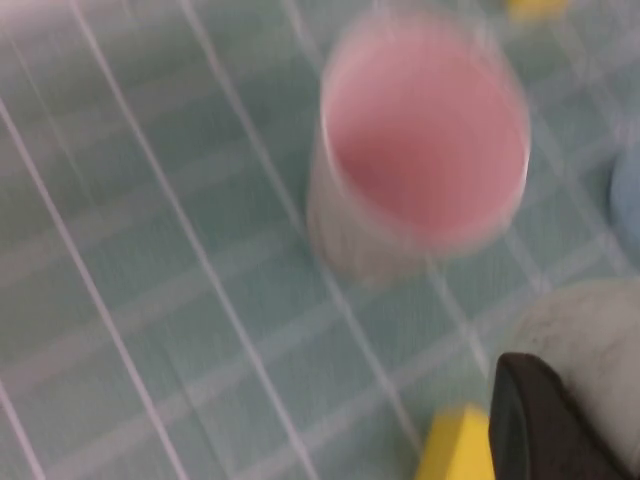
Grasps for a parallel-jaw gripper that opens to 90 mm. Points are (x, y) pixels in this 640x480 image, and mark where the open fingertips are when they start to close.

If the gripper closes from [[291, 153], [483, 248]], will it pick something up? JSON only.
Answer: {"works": true}

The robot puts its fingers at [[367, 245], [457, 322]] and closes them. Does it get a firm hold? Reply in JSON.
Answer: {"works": false, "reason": "finger_hits_object"}

